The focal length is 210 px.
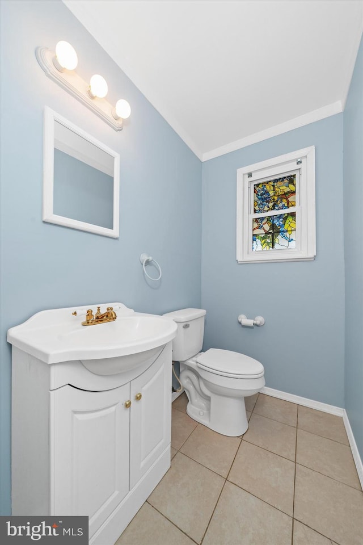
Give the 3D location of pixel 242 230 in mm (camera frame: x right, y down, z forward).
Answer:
(583, -404, 1963)

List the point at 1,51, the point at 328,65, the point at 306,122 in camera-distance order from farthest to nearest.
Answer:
the point at 306,122, the point at 328,65, the point at 1,51

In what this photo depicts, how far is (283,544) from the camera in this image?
2.60ft

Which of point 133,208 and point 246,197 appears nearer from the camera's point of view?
point 133,208

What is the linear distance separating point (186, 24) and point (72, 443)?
2.01 meters

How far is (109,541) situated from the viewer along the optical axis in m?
0.76

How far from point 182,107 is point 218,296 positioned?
1678 mm

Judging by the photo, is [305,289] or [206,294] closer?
[305,289]

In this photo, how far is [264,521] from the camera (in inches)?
34.3

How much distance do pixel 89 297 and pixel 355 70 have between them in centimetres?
206

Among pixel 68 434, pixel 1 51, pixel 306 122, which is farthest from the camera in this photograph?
pixel 306 122

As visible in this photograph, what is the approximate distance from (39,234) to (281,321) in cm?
181

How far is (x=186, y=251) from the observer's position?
1.95m

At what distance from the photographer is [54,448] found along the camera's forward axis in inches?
23.8

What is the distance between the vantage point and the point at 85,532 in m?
0.69

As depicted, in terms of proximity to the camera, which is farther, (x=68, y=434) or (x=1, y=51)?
(x=1, y=51)

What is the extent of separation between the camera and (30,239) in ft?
2.85

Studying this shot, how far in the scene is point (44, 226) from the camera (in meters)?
0.91

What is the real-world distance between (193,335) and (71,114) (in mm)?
1558

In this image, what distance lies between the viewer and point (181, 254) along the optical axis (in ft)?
6.14

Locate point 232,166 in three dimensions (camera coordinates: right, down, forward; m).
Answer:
(0.51, -1.06, 2.05)

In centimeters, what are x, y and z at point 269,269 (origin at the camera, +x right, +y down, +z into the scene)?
(78, -2, 184)

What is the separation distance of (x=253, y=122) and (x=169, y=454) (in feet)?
8.19
